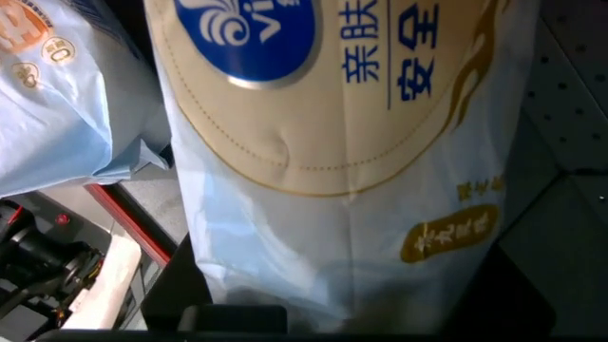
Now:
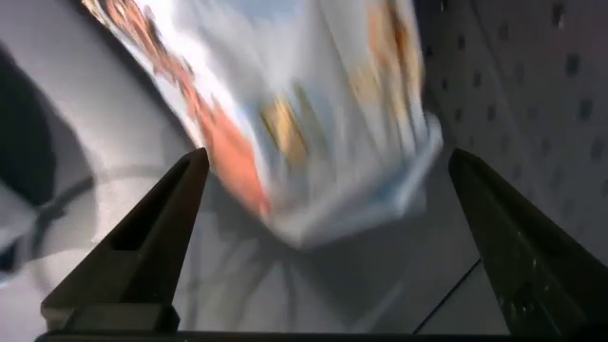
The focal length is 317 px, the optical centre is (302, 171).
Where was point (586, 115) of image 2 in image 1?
out of view
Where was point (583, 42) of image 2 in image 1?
out of view
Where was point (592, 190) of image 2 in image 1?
out of view
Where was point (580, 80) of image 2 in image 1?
out of view
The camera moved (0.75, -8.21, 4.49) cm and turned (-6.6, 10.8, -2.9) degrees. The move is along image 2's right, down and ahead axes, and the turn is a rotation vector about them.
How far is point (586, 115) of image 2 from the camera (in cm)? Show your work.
In image 1: out of view, so can't triangulate
Estimated depth: about 17.4 cm
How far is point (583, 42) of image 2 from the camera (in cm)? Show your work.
In image 1: out of view, so can't triangulate
Estimated depth: about 15.4 cm
